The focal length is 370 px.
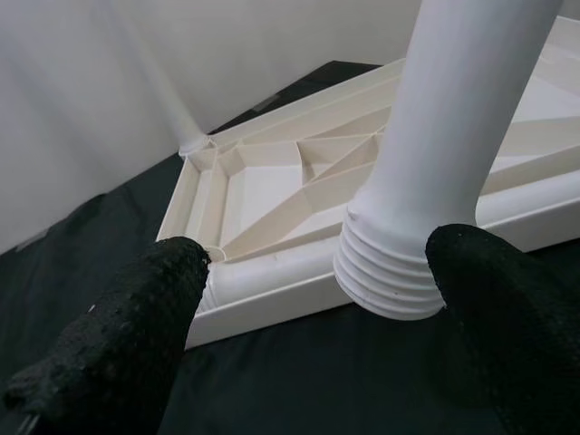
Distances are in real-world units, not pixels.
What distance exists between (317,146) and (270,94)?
373mm

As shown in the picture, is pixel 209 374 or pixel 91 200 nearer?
pixel 209 374

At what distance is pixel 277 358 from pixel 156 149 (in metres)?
0.525

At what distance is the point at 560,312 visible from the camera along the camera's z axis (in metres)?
0.061

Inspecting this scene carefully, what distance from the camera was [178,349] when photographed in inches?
3.12

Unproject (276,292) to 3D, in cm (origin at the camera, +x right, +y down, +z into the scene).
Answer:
(-1.1, 5.4, 25.1)

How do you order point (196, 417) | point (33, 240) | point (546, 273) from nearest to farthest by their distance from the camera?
point (546, 273) → point (196, 417) → point (33, 240)

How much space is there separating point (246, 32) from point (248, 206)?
1.408 ft

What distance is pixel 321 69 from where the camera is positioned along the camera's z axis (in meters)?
0.743

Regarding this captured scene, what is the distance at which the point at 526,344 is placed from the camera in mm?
65

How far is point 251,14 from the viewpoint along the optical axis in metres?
0.668

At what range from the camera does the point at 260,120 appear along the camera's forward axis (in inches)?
21.98

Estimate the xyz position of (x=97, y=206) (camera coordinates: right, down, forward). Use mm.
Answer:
(-319, -12, 595)

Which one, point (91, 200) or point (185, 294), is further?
point (91, 200)

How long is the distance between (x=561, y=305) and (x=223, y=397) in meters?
0.220

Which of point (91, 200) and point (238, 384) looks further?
point (91, 200)

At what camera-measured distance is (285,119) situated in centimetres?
53.8

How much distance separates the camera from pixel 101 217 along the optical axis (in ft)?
1.792

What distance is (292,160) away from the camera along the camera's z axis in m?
0.427

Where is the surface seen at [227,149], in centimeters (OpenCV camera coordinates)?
(-9.1, -9.0, 51.2)

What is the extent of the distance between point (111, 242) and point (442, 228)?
457mm

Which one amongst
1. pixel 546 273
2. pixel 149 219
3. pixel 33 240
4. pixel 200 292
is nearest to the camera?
pixel 546 273

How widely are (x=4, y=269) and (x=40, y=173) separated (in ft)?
0.528
